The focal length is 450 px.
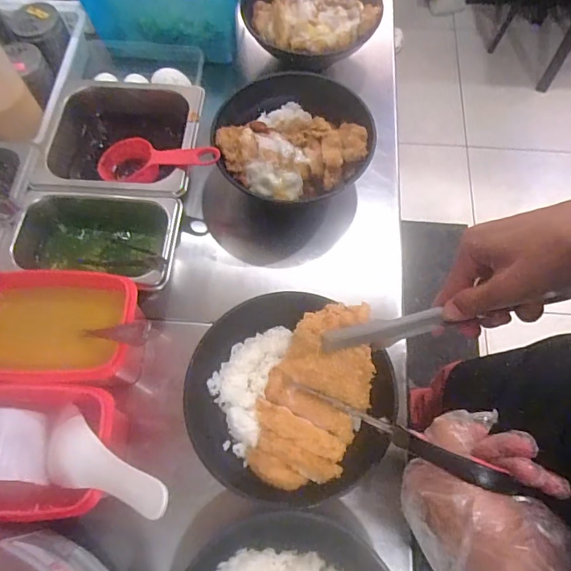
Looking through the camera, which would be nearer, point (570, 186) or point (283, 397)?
point (283, 397)

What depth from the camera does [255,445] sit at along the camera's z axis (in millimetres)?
395

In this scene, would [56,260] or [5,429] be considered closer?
[5,429]

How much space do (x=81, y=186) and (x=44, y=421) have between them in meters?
0.245

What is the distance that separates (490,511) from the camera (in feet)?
0.823

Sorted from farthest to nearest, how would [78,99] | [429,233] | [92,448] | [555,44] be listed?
[555,44]
[429,233]
[78,99]
[92,448]

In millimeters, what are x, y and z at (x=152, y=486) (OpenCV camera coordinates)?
(-86, 130, 291)

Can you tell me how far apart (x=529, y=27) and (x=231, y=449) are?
2.011m

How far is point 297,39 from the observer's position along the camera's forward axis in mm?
580

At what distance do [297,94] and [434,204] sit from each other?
1.055 metres

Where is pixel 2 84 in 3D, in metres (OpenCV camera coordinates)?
(-0.318, -0.226, 0.508)

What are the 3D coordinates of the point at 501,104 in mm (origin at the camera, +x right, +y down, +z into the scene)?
(798, -667, 1667)

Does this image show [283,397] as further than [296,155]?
No

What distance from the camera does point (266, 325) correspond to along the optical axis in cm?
44.0

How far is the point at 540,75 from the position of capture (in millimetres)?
1654

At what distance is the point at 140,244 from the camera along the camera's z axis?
0.522 m

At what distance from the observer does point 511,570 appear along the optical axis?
0.767ft

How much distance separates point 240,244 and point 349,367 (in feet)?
0.863

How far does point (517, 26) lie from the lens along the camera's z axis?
5.687 feet

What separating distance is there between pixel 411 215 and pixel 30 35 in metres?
1.163

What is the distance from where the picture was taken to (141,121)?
0.565 m

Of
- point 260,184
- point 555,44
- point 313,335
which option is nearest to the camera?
point 313,335

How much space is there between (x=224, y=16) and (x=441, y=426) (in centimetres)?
55.5
